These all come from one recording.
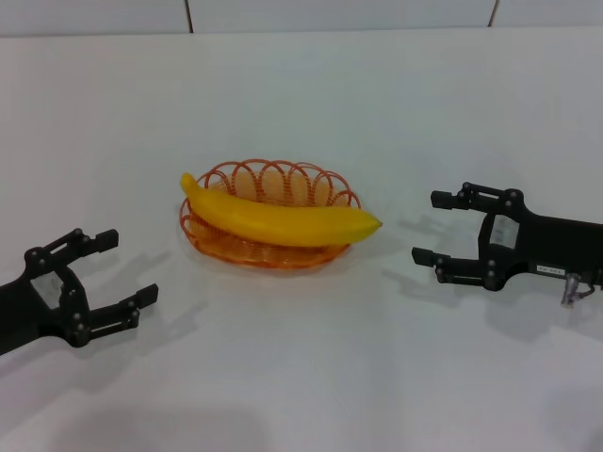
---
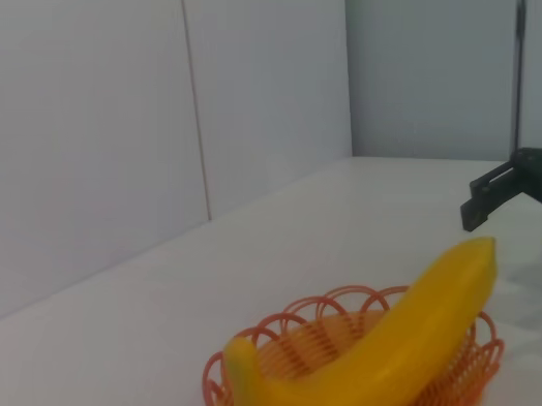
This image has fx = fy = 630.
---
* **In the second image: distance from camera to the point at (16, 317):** 20.6 inches
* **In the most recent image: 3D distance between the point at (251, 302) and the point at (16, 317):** 7.9 inches
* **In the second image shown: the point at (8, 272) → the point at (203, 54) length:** 12.4 inches
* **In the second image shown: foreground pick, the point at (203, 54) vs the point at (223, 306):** the point at (223, 306)
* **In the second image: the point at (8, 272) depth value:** 20.4 inches
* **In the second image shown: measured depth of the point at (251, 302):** 20.1 inches
